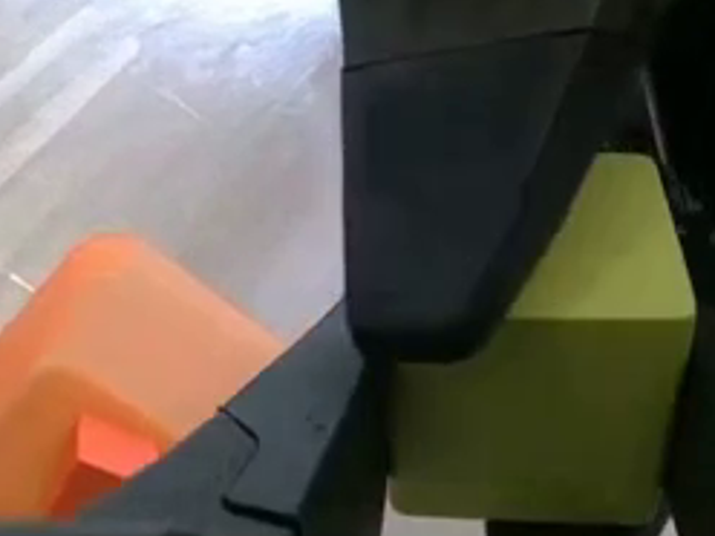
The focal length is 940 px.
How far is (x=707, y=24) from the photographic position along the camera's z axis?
14.4 cm

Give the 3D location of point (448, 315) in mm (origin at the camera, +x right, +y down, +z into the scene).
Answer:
(8, 4, 82)

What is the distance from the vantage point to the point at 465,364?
9.0 centimetres

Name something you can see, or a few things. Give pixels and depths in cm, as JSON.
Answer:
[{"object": "yellow-green block", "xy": [549, 350], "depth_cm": 8.8}]

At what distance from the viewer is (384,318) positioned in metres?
0.084

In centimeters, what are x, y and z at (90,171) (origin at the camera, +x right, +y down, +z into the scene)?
(-11.1, -4.1, 39.3)

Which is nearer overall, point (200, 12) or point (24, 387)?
point (24, 387)

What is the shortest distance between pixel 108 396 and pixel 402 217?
27.5cm

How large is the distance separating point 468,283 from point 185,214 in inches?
13.24

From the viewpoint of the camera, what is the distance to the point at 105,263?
0.302 meters

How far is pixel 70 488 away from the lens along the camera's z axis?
29.8 centimetres

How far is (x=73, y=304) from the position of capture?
1.028ft

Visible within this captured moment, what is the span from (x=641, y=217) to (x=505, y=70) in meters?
0.022

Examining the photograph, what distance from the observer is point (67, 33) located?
42.5 centimetres

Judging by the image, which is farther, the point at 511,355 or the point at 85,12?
the point at 85,12

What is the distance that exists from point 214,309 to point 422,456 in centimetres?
22.0

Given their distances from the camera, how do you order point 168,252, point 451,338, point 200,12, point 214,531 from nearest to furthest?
point 214,531 < point 451,338 < point 168,252 < point 200,12

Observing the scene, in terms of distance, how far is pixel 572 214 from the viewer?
0.324ft
